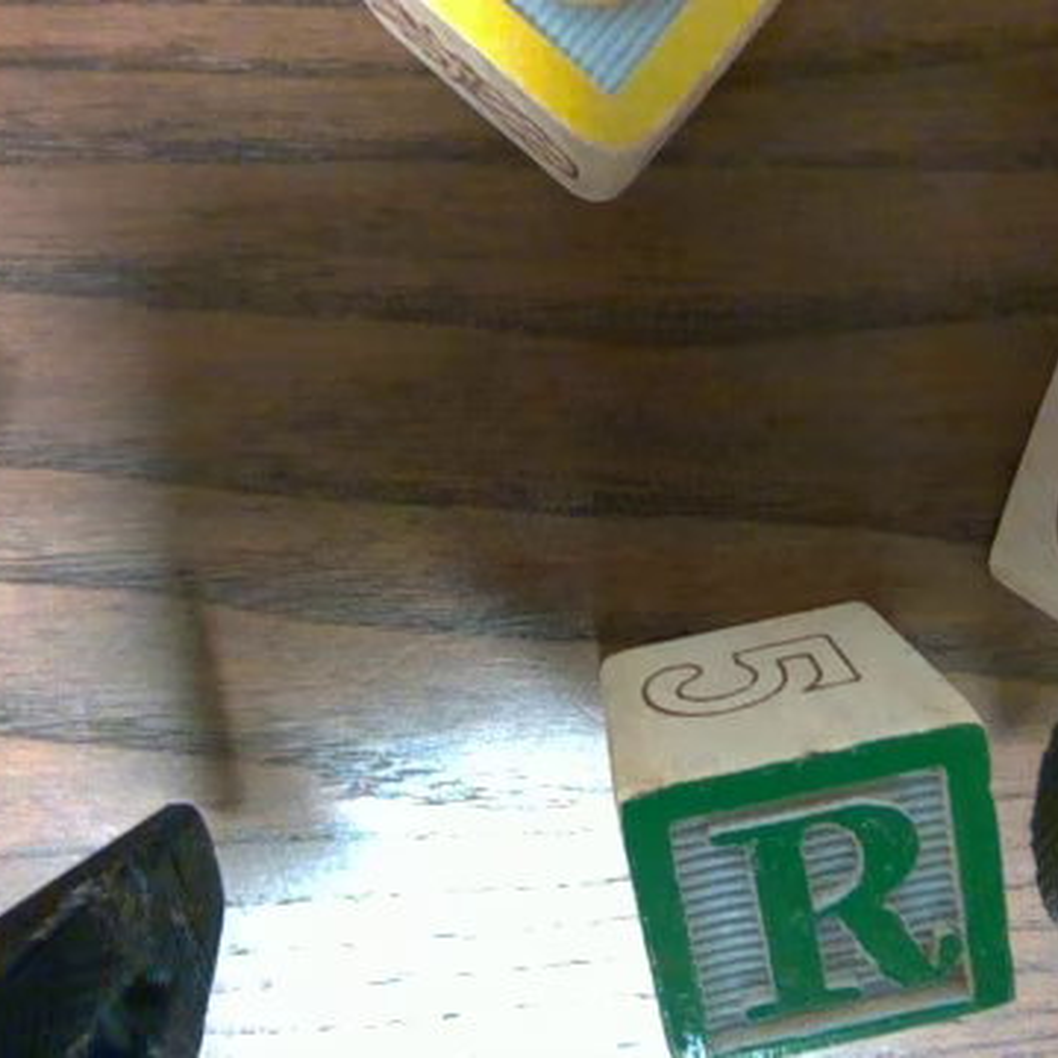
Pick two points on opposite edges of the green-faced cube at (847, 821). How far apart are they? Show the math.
True size ≈ 2.9 cm
Opposite edges: (633, 866), (990, 792)
Size in pixels = √((990 − 633)² + (866 − 792)²) = 365 px
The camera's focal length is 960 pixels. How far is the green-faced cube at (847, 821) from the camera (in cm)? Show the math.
Depth = focal length × true size / size in pixels = 960 × 2.9 / 365 = 7.6 cm
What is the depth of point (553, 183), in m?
0.092
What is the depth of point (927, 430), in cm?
10.0
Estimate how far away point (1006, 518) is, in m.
0.100
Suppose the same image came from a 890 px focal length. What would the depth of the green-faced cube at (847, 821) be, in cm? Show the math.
Depth = focal length × true size / size in pixels = 890 × 2.9 / 365 = 7.1 cm
